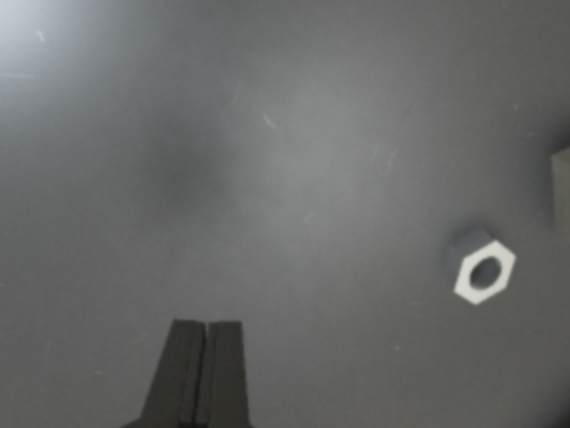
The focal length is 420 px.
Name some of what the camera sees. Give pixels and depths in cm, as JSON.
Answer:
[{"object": "nut", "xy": [487, 273], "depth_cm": 16.9}]

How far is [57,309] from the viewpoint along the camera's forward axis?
0.534ft

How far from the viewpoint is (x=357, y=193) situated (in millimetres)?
153

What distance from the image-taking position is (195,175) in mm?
144

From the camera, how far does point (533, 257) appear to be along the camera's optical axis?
17.6cm

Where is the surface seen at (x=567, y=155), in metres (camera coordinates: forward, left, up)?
(0.151, -0.119, 0.022)

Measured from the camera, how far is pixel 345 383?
194mm

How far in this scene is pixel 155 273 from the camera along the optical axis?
0.521 ft

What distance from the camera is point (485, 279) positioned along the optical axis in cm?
16.7

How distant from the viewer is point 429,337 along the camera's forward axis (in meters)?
0.187
